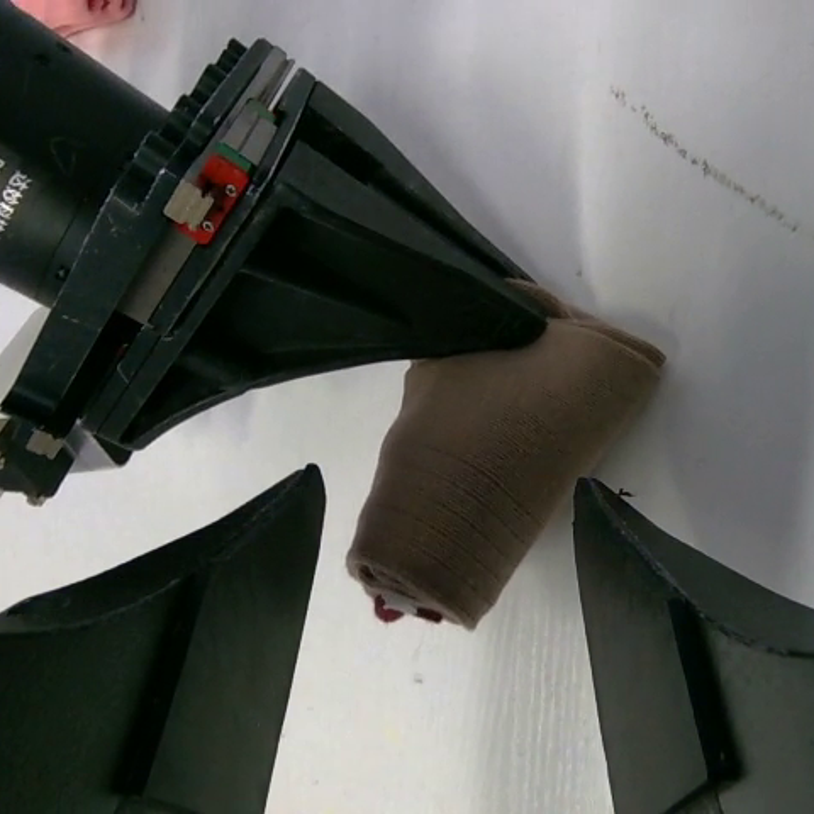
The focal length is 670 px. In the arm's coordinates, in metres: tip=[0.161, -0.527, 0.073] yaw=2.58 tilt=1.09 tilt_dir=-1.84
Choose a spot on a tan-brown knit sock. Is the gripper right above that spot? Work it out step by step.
Tan-brown knit sock: pixel (494, 436)
Going straight down, the gripper lands at: (462, 490)
Offset right in the image ≈ 0.004 m
Offset up in the image ≈ 0.013 m
Image right, in the arm's axes = (cos(yaw), sin(yaw)) = (cos(2.58), sin(2.58)) = (-0.846, 0.533)
Image up, in the arm's axes = (-sin(yaw), cos(yaw)) = (-0.533, -0.846)
Move = offset right * image right + offset up * image up = 0.004 * (-0.846, 0.533) + 0.013 * (-0.533, -0.846) = (-0.010, -0.009) m
Goal = tip + move = (0.161, -0.527) + (-0.010, -0.009) = (0.151, -0.536) m
Distance to move = sqrt((-0.010)^2 + (-0.009)^2) = 0.013 m
Lined up (within 0.02 m)? 0.013 < 0.02, so yes
